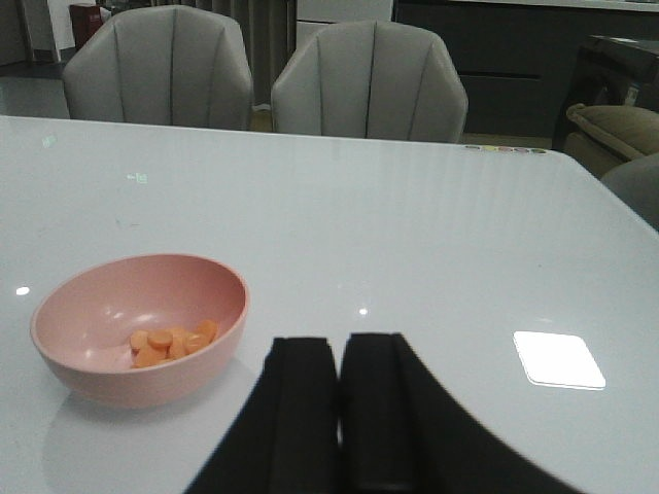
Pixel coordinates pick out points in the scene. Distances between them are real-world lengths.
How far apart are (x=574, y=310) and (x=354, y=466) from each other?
0.431m

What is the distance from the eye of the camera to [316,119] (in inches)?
49.85

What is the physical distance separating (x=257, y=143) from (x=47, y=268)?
434mm

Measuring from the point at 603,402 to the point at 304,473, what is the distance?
0.350m

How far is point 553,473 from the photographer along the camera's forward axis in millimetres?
295

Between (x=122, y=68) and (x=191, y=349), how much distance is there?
3.836 feet

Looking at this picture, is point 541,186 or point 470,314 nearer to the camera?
point 470,314

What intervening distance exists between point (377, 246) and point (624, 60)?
151.1 cm

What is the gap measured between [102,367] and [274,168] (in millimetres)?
446

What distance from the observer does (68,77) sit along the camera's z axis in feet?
4.091

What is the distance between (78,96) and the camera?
1.263 metres

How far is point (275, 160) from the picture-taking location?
77.4cm

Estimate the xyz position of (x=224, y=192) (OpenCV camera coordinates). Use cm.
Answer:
(-13.1, -5.4, 65.3)

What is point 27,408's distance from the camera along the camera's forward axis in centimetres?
32.7

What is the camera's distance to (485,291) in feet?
1.550

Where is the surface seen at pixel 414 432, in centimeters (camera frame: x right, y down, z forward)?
(1.5, 3.3, 8.5)

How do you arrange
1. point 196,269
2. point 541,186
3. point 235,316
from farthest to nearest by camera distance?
1. point 541,186
2. point 196,269
3. point 235,316

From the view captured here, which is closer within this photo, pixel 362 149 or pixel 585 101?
pixel 362 149

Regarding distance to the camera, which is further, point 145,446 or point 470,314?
point 470,314

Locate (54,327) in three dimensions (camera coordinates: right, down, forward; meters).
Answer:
(-0.175, 0.060, 0.328)

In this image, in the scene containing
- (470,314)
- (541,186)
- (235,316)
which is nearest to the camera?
(235,316)

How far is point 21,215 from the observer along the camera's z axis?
1.885 ft

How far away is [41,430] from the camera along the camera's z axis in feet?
1.022
